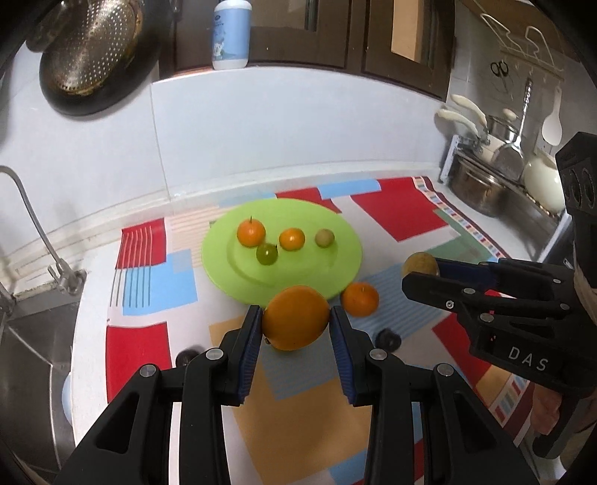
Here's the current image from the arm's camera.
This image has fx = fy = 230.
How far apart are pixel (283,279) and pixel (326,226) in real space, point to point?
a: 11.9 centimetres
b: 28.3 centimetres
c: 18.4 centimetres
a
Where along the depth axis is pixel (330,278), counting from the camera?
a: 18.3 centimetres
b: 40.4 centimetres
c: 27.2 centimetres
c
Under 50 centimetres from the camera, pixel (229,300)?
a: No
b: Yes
b
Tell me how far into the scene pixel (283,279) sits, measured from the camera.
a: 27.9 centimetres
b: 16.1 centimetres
a
